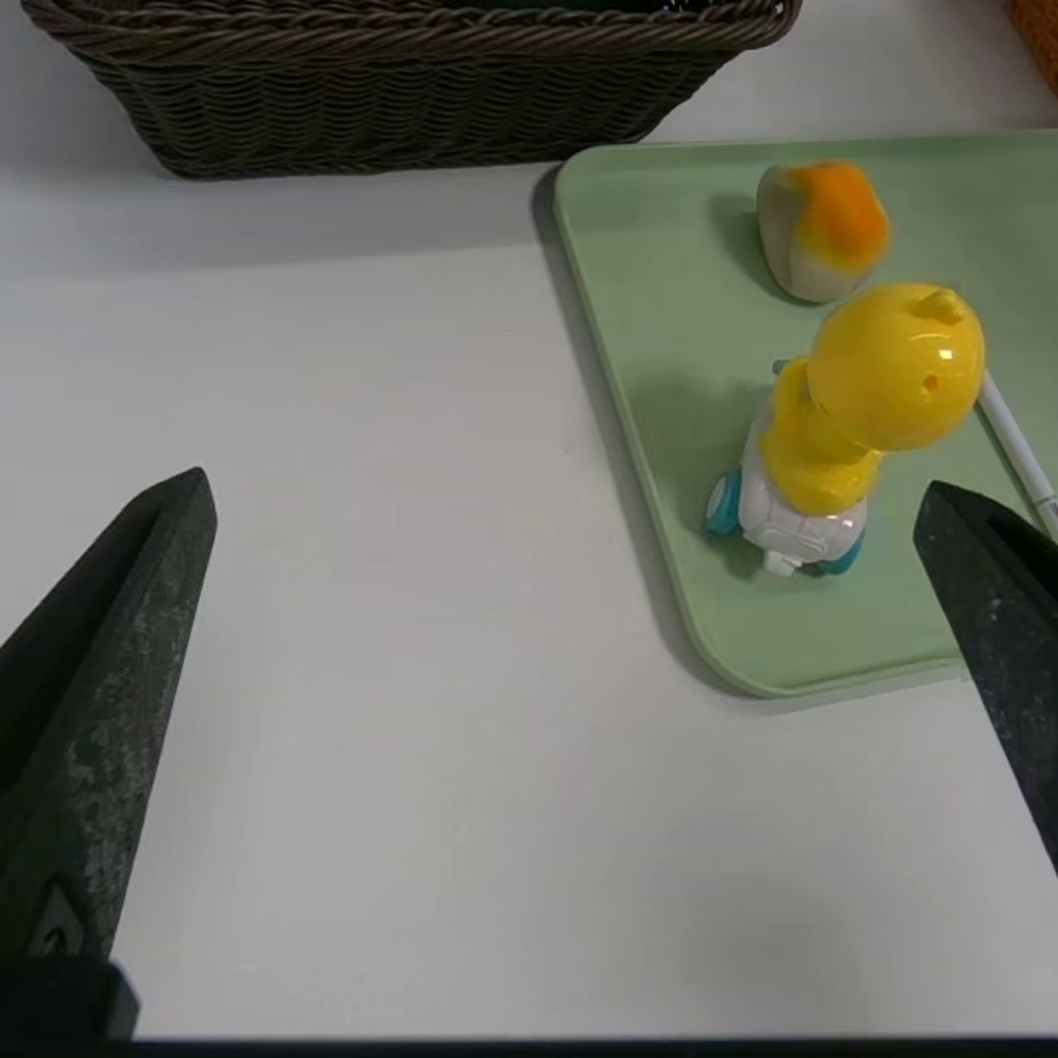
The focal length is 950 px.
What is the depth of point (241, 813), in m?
0.306
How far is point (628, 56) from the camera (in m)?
0.368
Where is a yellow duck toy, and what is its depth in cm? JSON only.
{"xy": [873, 398], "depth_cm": 28.9}
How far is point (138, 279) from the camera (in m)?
0.388
